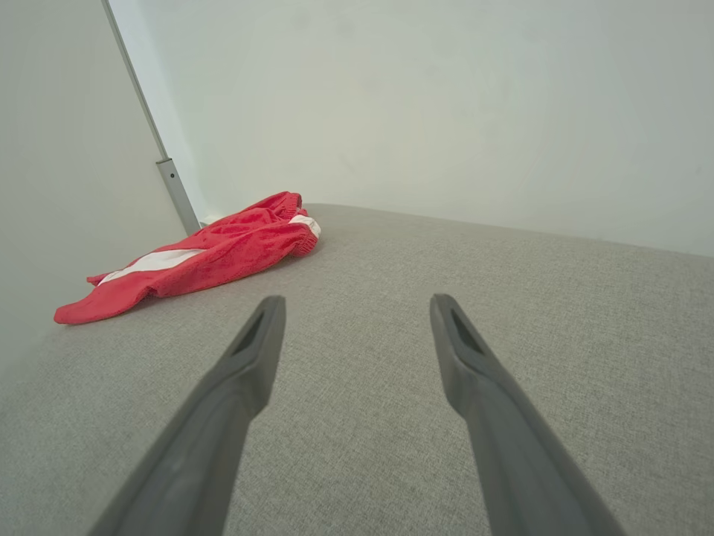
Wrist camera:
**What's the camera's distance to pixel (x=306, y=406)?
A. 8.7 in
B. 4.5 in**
A. 8.7 in

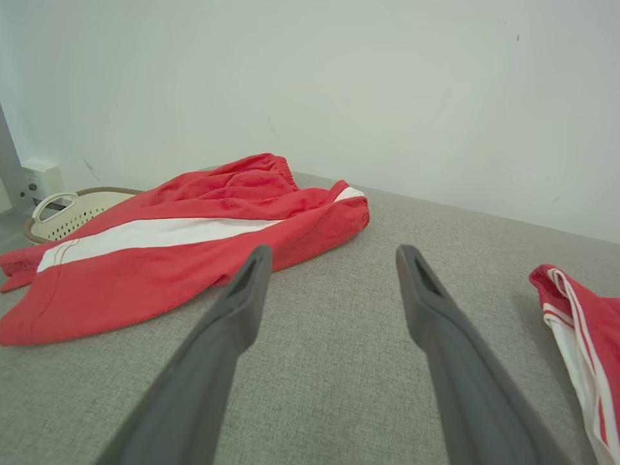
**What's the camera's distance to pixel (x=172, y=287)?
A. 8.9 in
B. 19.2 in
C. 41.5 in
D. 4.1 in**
A. 8.9 in

